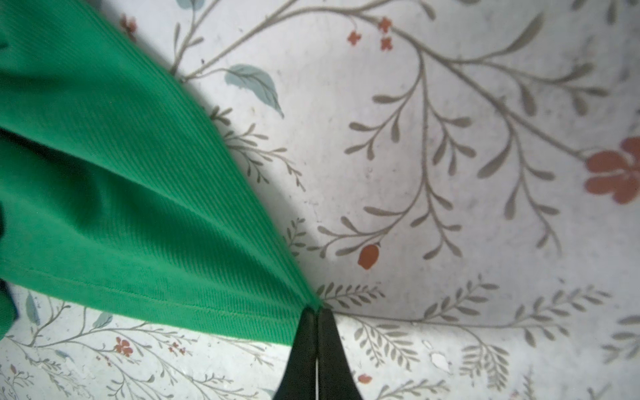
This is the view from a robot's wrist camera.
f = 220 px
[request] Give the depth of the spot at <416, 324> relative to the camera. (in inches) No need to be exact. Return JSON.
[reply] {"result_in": 4}
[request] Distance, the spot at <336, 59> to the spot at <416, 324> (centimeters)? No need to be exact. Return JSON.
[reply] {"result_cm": 10}
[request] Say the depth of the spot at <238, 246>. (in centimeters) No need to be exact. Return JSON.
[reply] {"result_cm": 10}
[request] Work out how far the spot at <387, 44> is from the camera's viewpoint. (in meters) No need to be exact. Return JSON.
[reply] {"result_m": 0.07}
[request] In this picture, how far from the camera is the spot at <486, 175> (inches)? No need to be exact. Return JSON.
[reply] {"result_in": 3}
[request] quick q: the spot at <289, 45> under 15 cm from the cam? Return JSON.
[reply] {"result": true}
